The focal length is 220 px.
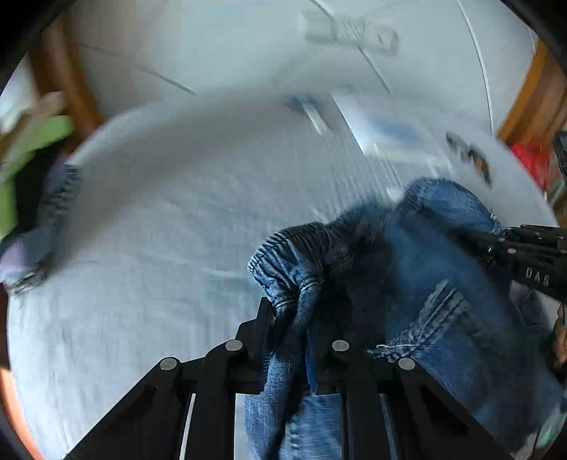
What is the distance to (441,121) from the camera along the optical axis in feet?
1.208

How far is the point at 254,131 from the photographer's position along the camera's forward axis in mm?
288

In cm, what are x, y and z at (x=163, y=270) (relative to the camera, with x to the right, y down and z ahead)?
(-12.1, 2.3, 19.1)

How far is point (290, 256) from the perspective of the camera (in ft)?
0.368

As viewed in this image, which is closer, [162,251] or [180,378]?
[180,378]

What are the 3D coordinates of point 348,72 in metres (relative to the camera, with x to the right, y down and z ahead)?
(0.170, -0.488, 0.449)

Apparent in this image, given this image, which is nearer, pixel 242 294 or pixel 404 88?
pixel 242 294

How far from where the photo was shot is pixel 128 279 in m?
0.184

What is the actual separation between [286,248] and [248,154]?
19.9cm

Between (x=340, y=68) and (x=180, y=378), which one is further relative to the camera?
(x=340, y=68)

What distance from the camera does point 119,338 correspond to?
156mm

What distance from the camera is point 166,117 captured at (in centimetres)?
32.1

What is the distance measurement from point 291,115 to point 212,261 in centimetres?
26.7

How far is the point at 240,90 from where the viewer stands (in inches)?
14.25

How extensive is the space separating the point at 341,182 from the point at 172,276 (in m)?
0.210

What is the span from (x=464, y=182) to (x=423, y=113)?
229mm

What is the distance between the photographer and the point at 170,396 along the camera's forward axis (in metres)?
0.051

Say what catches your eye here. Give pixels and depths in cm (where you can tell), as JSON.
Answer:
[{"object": "white sheet", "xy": [160, 248], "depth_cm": 20.1}, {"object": "jeans", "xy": [418, 283]}]
